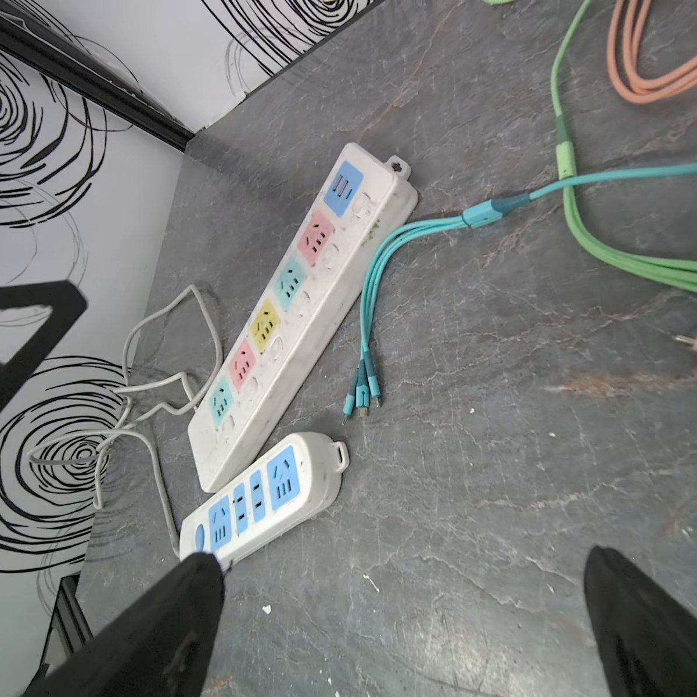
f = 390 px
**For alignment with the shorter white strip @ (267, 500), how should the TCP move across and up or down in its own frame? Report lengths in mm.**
Left 95 mm and down 135 mm

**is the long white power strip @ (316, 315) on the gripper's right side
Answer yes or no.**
No

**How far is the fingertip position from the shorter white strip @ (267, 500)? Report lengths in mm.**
219 mm

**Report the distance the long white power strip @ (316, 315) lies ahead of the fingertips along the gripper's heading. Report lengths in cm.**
21.4 cm

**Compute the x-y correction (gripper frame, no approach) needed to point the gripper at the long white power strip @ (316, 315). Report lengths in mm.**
Left 61 mm and down 27 mm

